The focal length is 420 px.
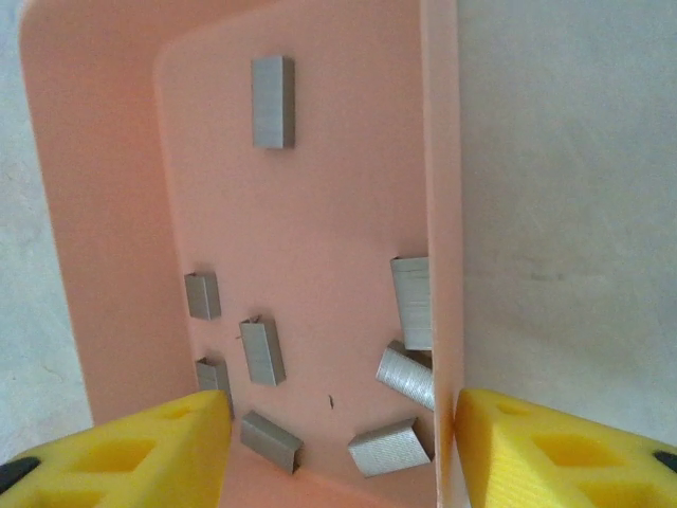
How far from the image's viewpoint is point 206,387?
178 millimetres

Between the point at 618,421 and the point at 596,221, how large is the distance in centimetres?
5.0

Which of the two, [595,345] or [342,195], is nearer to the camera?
[595,345]

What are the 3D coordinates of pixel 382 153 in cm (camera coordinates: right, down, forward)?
(1.4, -2.9, 12.0)

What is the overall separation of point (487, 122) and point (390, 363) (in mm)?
73

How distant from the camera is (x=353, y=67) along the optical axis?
0.390 ft

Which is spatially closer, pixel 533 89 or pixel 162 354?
pixel 533 89

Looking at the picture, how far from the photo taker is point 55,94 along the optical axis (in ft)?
0.446

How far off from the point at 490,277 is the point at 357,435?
7.4 centimetres

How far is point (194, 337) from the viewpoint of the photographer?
0.591ft

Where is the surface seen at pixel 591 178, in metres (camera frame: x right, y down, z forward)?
(0.059, -0.018, 0.095)

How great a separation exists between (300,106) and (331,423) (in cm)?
11.0

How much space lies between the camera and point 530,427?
0.071 metres

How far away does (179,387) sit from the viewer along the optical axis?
0.580ft

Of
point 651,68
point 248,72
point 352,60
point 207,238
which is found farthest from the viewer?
point 207,238

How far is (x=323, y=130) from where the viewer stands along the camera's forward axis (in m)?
0.129

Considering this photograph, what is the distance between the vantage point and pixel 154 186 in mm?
166

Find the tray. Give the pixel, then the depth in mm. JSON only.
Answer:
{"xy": [96, 159], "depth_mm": 148}
